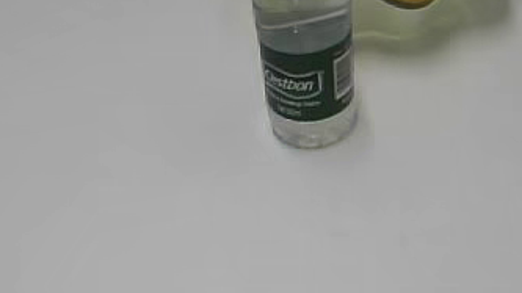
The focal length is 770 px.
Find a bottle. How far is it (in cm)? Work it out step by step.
Position in the image: (303, 35)
Opposite edges: (255, 21), (351, 9)
Span in pixels = sqrt((351 - 255)**2 + (21 - 9)**2) = 97 px
Physical span ~ 5.7 cm
Depth = focal length * physical span / span in pixels = 770 * 5.7 / 97 = 45.2 cm
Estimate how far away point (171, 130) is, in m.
0.537
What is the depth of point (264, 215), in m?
0.476
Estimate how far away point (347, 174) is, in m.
0.495
